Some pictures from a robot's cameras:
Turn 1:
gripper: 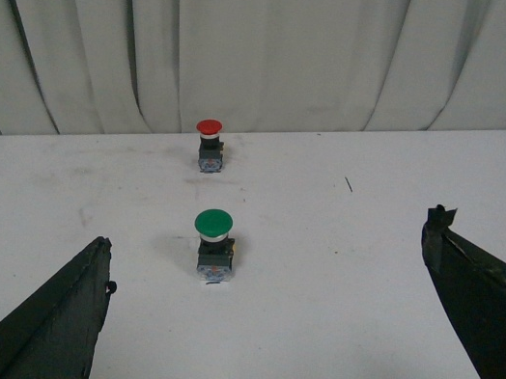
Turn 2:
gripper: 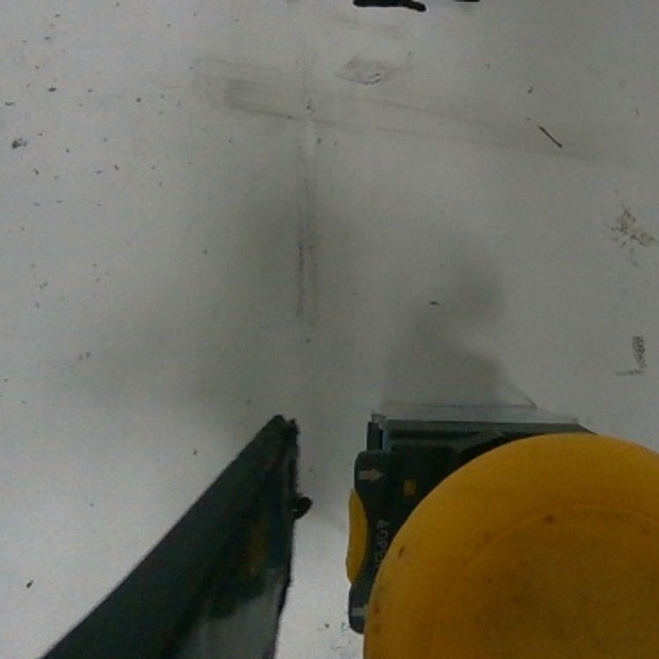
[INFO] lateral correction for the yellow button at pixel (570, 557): 7 millimetres right
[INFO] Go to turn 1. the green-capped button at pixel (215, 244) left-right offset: 14 millimetres left
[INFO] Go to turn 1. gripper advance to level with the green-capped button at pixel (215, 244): 213 millimetres
